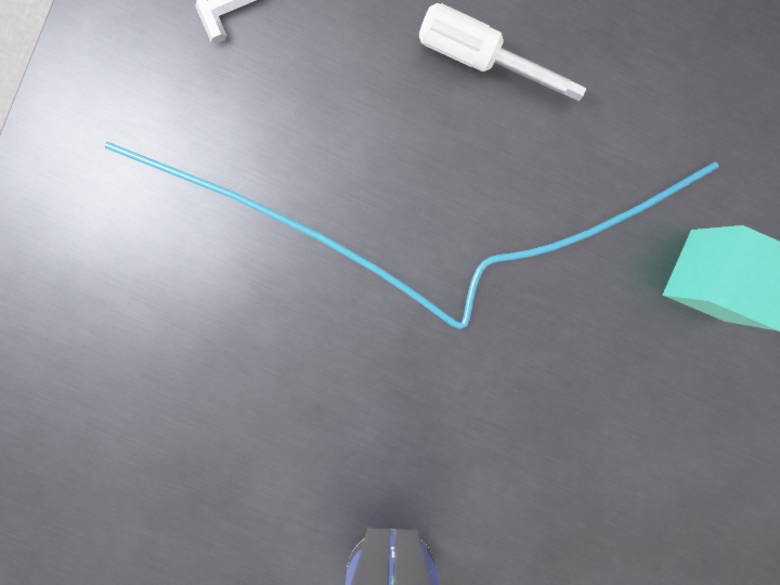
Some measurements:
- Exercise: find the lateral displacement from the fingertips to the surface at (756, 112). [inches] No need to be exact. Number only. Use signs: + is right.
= 8
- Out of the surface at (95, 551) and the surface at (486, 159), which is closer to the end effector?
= surface at (486, 159)
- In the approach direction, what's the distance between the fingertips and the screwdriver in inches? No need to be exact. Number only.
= 7
